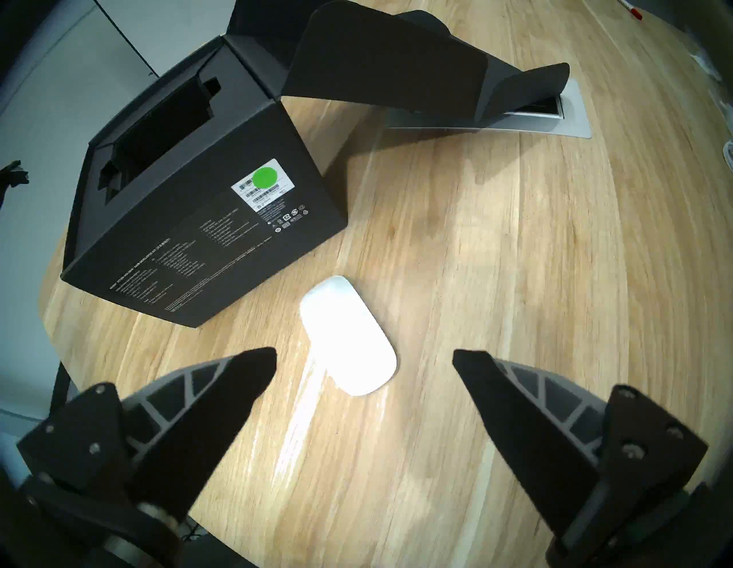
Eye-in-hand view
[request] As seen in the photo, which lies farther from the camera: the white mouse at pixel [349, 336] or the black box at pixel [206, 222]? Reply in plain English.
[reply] Looking at the white mouse at pixel [349, 336] and the black box at pixel [206, 222], the one further back is the white mouse.
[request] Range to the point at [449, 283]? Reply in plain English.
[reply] The distance between the lens and the point at [449, 283] is 24.9cm.
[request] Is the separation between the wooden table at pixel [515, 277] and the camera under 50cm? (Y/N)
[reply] Y
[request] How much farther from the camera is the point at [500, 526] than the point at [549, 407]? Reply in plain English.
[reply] Subtracting the depth of the point at [549, 407] from that of the point at [500, 526] gives 9.9cm.
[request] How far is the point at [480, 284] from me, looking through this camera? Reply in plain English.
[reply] By my estimate, the point at [480, 284] is 24.1cm from the camera.
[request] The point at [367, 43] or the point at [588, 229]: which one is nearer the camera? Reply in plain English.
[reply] Measured from the camera, the closer of the point at [367, 43] and the point at [588, 229] is the point at [367, 43].
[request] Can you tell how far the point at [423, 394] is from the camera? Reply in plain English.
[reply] From where the picture was taken, the point at [423, 394] is about 22.0cm away.
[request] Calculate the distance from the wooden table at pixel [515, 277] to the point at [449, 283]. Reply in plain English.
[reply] The distance from the wooden table at pixel [515, 277] to the point at [449, 283] is 5.8cm.
